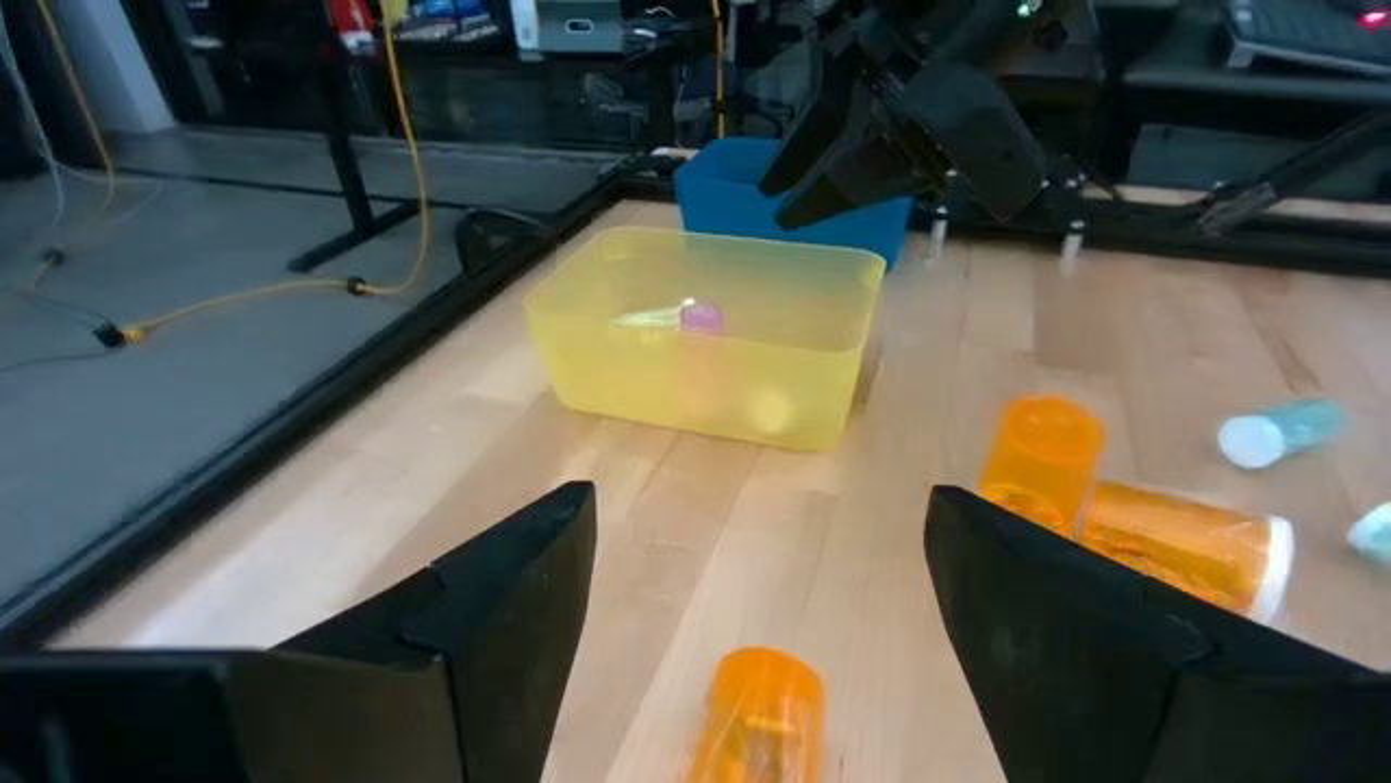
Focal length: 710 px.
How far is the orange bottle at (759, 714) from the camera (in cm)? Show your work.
True size ~ 4.0 cm
Endpoints: (705, 714), (822, 714)
Size in pixels = 822 - 705 = 117 px
Distance = focal length * true size / size in pixels = 710 * 4.0 / 117 = 24.3 cm
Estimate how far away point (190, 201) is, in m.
3.39
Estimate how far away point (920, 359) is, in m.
0.47
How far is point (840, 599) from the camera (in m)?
0.31
